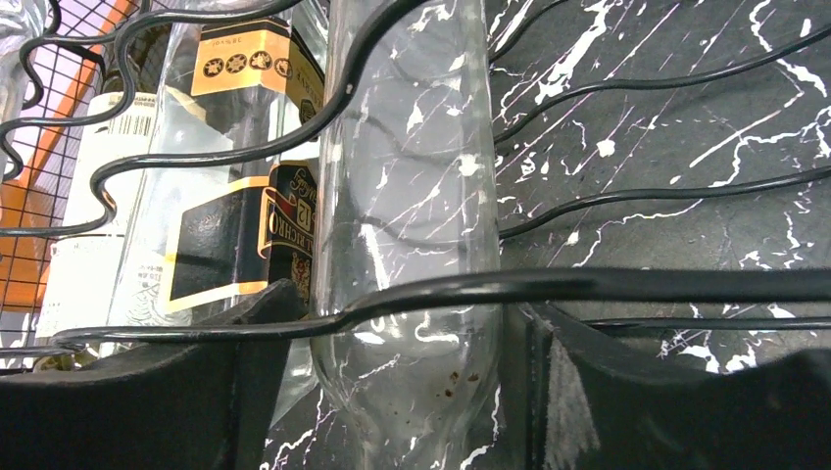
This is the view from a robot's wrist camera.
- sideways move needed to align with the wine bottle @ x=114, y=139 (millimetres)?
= left 142
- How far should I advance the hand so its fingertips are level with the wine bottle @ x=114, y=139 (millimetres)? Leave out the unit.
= 93
